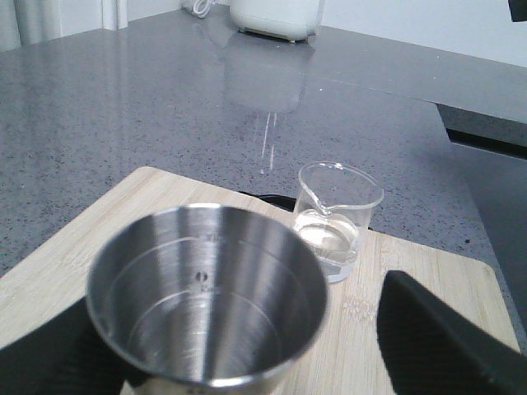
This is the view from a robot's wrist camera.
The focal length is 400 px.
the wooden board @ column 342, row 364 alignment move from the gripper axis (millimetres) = right: 40; down: 85
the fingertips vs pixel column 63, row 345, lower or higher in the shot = higher
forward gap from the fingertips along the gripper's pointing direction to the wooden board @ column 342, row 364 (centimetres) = 6
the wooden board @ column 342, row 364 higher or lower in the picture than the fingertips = lower
